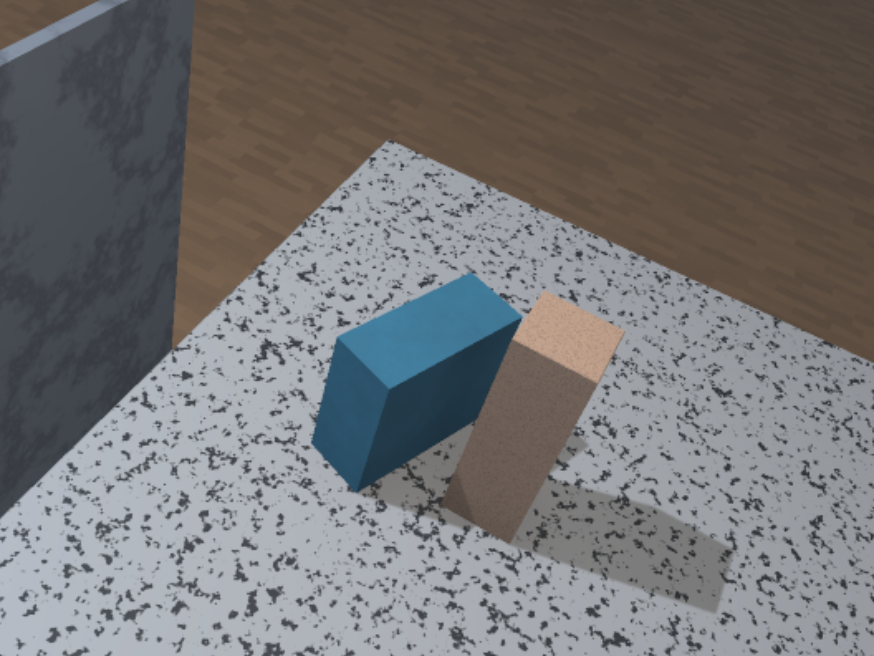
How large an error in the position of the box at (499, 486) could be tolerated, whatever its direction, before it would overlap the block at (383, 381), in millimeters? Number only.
26
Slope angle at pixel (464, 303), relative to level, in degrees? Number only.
0
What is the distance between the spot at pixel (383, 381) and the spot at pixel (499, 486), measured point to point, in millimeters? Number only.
133
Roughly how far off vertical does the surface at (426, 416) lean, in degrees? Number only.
0
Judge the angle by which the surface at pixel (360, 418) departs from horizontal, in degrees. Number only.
90
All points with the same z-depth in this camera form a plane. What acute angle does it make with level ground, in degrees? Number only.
47
